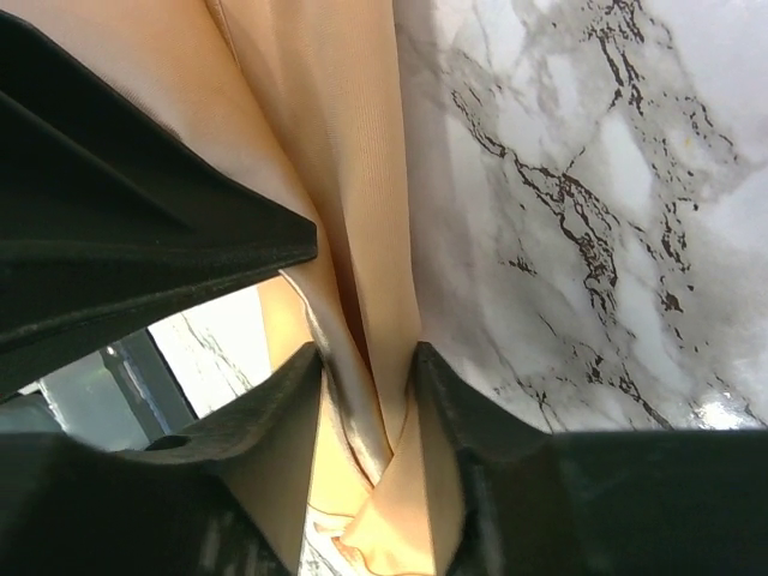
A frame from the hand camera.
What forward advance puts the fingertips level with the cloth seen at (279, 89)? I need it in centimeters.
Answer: 5
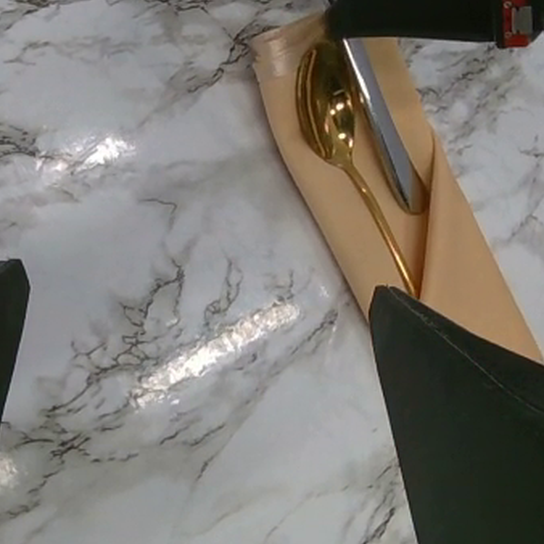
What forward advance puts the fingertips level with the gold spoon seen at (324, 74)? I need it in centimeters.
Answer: 15
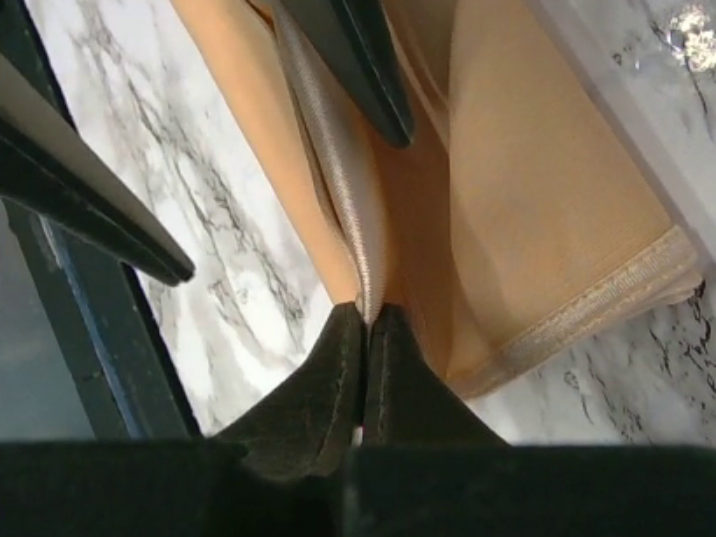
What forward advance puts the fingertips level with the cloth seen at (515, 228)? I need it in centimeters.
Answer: 1
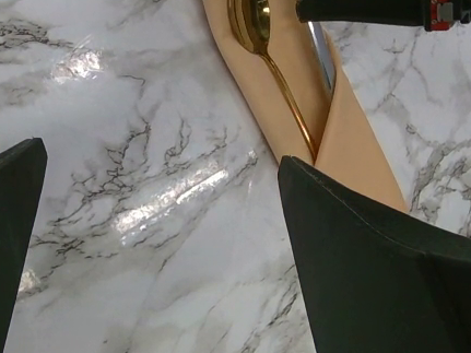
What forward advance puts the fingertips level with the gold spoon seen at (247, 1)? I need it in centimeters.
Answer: 15
